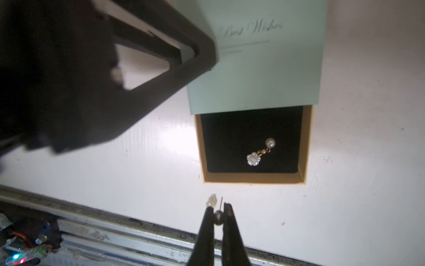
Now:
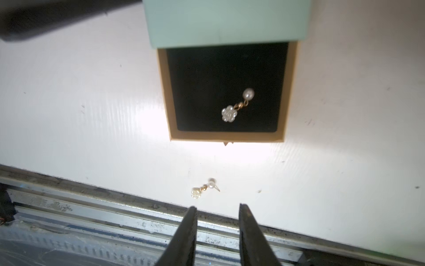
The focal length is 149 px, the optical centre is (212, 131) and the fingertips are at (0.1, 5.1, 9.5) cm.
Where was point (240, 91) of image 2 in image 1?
[263, 140]
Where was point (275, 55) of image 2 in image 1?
[292, 111]
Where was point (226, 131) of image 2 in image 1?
[251, 172]
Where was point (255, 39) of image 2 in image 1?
[276, 106]
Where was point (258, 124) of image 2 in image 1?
[280, 165]
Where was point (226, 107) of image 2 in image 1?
[251, 153]
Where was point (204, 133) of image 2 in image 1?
[232, 174]
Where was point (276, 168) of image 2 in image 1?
[298, 201]
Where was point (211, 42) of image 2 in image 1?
[239, 108]
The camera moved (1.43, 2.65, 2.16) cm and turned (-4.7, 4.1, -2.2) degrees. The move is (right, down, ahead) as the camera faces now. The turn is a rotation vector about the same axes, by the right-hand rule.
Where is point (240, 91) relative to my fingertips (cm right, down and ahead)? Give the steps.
Match in image 1: (263, 140)
Lens distortion: small, but non-square pixels can throw off triangulation
Depth by eye ≈ 11.9 cm
Right of the camera ≈ 2.2 cm
Down from the camera ≈ -3.0 cm
From the fingertips = (right, down, depth) - fingertips = (2.2, -3.0, 11.9) - (0.1, 5.1, 9.5) = (2.1, -8.1, 2.4) cm
Between the fingers? no
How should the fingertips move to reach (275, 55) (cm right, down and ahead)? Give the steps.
Match in image 1: (292, 111)
Lens distortion: small
Without the rotation = (292, 111) rotated by (4.7, -4.1, 2.2) degrees = (281, 102)
Shift in y = 102 - 55 = 47 px
Pixels from centre = 102 - 131 = -29 px
Depth = (focal length · move down - pixels from centre · move ahead) / shift = (149 · 2.65 - (-29) · 2.16) / 47 = (394.85 - (-62.64)) / 47 = 457.49 / 47 = 9.7 cm
Right of the camera ≈ 4.1 cm
Down from the camera ≈ -4.7 cm
From the fingertips = (right, down, depth) - fingertips = (4.1, -4.7, 9.7) - (0.1, 5.1, 9.5) = (4.0, -9.8, 0.2) cm
Between the fingers? no
